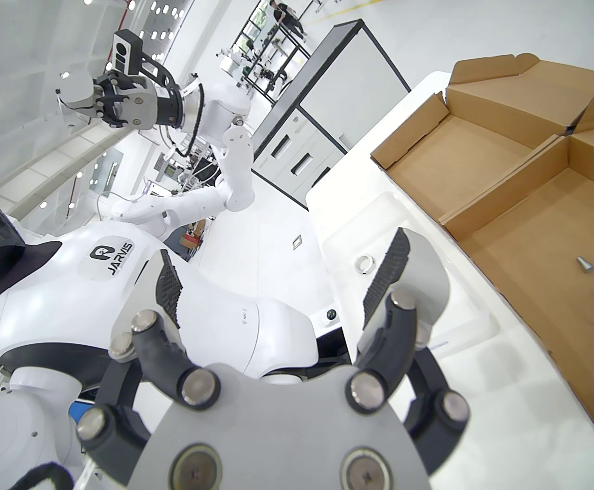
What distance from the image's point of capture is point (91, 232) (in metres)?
0.39

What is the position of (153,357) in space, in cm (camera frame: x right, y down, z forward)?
(-3.8, 3.6, 6.6)

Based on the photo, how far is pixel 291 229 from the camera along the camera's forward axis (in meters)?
2.56

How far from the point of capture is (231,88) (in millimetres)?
393

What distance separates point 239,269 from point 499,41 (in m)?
3.41

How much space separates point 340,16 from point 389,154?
4538 millimetres

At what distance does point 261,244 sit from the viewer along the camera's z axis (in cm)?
306.2

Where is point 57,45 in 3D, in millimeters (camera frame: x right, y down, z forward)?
(-3681, -3196, 3271)

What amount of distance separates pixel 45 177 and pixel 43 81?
1.65 metres

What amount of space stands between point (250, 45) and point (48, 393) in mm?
5208

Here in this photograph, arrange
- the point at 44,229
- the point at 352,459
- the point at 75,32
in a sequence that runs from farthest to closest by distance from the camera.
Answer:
the point at 44,229
the point at 75,32
the point at 352,459

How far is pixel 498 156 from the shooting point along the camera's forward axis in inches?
15.53

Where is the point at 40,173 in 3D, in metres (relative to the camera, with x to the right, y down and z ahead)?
(-4.451, -1.206, 3.905)

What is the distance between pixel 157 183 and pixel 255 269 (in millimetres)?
4300

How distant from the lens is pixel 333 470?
45 mm

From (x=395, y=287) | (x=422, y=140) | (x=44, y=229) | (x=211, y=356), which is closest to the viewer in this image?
(x=395, y=287)

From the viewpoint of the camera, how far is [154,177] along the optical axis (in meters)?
5.68

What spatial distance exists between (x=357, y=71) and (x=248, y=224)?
3153mm

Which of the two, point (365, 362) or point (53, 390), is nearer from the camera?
point (365, 362)

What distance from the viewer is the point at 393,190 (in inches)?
22.56

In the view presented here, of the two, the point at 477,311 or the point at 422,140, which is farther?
the point at 422,140

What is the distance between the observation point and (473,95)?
42.7 centimetres

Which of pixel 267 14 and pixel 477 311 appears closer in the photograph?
pixel 477 311
